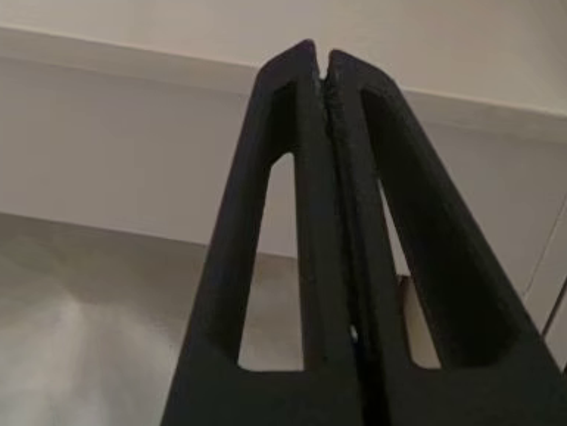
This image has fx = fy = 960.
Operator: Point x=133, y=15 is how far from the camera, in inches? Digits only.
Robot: 15.5
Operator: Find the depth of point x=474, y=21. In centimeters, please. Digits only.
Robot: 43.7
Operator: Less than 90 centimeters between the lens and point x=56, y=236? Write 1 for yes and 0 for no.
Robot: 1
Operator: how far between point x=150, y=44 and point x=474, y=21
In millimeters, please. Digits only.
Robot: 153
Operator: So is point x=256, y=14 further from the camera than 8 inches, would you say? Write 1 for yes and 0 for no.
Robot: 1
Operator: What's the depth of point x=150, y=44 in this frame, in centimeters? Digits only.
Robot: 37.7
